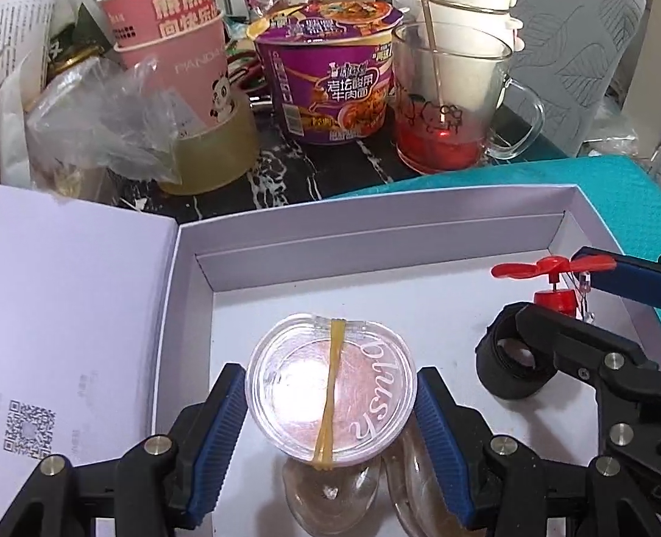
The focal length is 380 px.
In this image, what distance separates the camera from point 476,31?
9.14 inches

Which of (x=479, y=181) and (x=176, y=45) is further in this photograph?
(x=479, y=181)

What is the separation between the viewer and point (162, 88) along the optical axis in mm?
213

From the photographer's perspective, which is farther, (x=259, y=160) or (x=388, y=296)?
(x=259, y=160)

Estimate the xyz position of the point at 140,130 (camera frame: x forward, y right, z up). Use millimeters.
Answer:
(193, -114, 83)

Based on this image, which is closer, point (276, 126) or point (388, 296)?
point (388, 296)

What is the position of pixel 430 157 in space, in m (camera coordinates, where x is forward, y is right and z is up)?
(0.268, 0.076, 0.084)

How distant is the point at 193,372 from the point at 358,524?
101 millimetres

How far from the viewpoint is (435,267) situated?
0.213 meters

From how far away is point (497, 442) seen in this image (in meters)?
0.075

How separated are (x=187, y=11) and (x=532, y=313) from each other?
257 millimetres

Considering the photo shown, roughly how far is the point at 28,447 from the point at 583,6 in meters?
0.732

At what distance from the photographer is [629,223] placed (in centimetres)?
22.2

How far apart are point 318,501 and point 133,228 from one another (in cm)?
13.8

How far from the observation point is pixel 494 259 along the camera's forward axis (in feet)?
0.700

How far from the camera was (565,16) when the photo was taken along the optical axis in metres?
0.403

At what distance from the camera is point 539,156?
0.303m

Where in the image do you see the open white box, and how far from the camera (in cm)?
[390, 253], 20.2 cm

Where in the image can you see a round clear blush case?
(332,387)
